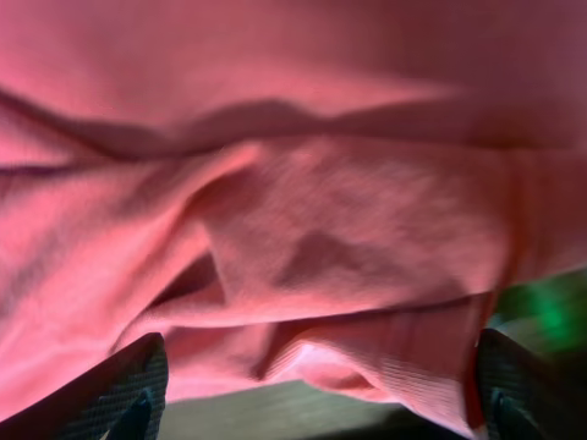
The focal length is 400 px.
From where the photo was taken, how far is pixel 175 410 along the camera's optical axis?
24.0 centimetres

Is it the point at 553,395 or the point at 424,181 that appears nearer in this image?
the point at 553,395

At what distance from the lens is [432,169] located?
0.343ft

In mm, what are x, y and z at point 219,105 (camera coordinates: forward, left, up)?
(118, 22, 34)

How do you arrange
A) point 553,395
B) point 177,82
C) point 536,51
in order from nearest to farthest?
point 553,395, point 536,51, point 177,82

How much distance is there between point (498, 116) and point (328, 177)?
4.9 centimetres

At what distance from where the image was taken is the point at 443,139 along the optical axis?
109mm

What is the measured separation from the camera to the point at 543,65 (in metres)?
0.09

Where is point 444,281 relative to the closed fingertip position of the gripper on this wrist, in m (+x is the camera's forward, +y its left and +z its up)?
(0.013, -0.036, 0.017)

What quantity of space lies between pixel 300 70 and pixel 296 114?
0.01m

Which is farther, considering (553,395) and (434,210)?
(434,210)

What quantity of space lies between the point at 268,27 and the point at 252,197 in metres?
0.05

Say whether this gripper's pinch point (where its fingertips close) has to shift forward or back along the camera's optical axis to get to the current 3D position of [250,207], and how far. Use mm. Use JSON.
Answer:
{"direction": "forward", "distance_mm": 29}

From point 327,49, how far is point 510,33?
4.4cm

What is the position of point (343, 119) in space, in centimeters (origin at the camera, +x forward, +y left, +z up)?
(11.2, -1.4, 2.9)

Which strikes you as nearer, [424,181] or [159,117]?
[424,181]

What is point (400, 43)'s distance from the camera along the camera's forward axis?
97 millimetres

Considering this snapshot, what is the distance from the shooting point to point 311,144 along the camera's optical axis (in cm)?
11.4

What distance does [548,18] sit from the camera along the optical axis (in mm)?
86

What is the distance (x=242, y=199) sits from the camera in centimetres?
12.5

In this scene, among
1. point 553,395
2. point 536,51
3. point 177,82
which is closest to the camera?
point 553,395

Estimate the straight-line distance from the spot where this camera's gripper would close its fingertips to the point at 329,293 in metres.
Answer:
0.03

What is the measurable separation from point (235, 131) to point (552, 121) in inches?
3.49

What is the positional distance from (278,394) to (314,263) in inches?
4.59

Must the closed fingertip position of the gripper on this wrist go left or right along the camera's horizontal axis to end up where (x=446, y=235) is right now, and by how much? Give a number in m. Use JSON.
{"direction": "right", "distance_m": 0.036}

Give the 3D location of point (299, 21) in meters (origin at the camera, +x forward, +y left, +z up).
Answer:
(0.097, -0.001, 0.049)

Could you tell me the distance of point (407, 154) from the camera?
10.7 cm
